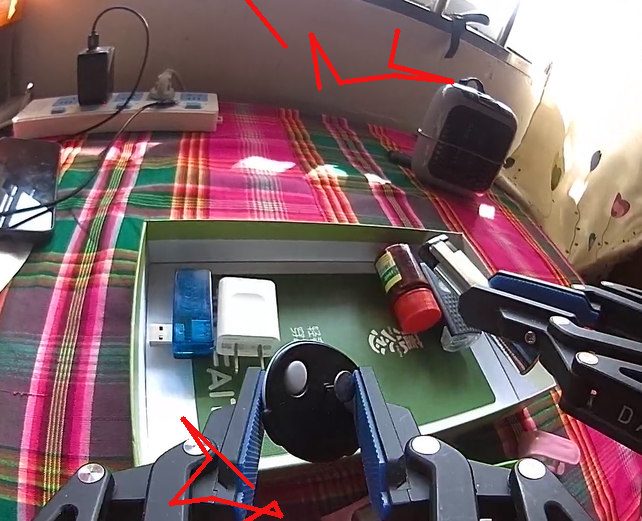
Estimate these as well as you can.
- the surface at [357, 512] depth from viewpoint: 12.1 cm
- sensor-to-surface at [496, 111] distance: 35.8 cm
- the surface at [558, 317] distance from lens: 11.5 cm
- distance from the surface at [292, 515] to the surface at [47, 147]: 36.9 cm
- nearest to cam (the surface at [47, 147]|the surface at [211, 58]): the surface at [47, 147]
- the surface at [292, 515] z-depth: 13.0 cm
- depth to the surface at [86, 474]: 5.6 cm
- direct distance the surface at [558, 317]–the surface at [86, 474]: 15.9 cm
